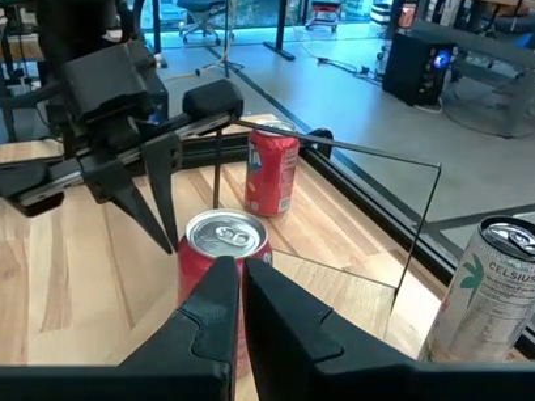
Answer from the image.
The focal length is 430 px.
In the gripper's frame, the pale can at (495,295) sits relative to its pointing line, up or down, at 0.109 metres down.
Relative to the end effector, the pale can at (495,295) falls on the right.
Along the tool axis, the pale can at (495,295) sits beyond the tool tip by 0.167 metres.
